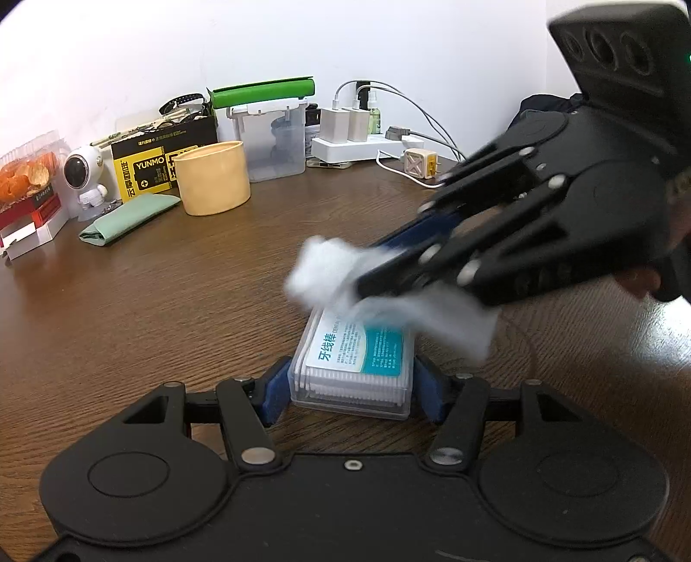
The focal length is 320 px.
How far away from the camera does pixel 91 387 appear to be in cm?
14.6

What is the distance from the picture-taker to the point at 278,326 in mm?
198

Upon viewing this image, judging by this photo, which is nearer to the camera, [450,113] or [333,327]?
[333,327]

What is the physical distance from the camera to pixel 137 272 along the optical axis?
0.843ft

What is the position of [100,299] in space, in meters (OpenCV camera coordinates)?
(-0.225, 0.013, 0.222)

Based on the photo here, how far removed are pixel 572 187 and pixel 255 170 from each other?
0.443 m

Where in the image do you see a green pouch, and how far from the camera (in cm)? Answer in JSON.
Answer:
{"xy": [130, 218], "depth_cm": 33.8}

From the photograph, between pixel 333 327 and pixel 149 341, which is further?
pixel 149 341

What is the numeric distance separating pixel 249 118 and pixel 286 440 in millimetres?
416

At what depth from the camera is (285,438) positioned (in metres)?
0.136

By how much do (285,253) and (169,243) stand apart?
144 millimetres

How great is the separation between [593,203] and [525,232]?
0.025 metres

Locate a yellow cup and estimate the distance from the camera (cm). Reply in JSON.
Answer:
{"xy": [212, 177], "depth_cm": 33.6}

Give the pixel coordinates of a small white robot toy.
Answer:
(84, 173)

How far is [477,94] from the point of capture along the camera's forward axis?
2.378ft

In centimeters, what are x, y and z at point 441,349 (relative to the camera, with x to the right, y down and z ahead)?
(5.1, 3.7, 18.1)

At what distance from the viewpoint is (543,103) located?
735 mm

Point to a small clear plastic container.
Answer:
(352, 368)

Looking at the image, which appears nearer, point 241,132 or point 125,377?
point 125,377

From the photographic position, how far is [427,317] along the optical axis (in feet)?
0.398

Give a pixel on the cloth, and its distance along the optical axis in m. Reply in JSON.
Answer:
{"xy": [346, 277], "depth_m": 0.145}

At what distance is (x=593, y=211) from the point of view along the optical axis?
7.4 cm

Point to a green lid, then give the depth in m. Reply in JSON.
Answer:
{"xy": [265, 93], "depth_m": 0.390}
